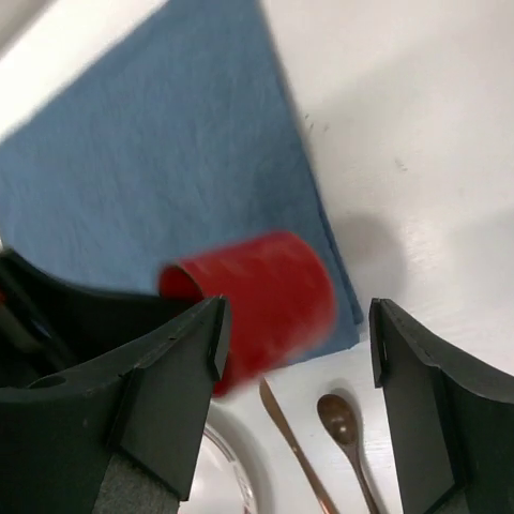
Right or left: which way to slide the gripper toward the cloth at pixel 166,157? left
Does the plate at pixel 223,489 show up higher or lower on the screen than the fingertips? lower
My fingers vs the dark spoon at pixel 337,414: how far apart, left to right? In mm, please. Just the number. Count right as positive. 26
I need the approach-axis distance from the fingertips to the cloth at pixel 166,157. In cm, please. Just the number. 27.5
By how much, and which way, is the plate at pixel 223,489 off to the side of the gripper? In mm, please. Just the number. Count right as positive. -92
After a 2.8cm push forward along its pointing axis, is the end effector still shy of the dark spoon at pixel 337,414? yes
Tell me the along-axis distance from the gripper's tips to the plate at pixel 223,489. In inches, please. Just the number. 0.5
